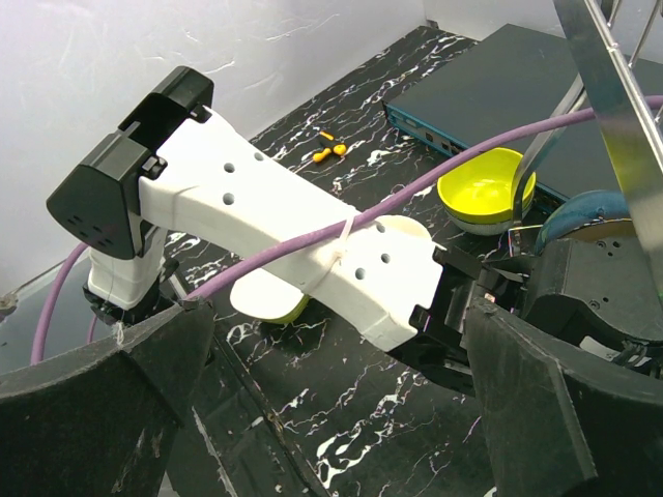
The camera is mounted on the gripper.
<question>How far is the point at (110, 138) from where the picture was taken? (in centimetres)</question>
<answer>25.0 cm</answer>
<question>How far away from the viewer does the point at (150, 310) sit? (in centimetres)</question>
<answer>55.2 cm</answer>
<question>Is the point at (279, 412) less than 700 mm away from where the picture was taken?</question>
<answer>yes</answer>
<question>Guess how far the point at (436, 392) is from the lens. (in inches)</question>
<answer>18.2 in</answer>
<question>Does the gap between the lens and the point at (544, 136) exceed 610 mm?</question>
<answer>no</answer>
